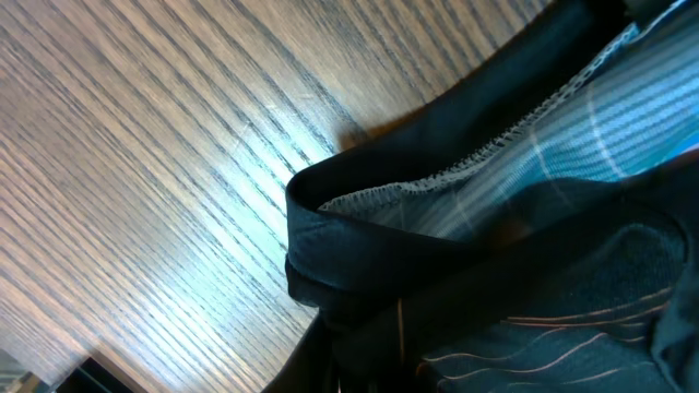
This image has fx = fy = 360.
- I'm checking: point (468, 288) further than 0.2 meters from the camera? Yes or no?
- no
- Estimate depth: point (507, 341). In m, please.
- 0.095 meters
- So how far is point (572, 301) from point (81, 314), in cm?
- 19.9 centimeters
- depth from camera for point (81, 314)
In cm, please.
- 16.4 centimeters
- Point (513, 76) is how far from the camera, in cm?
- 7.7 centimeters
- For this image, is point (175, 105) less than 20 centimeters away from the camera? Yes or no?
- yes
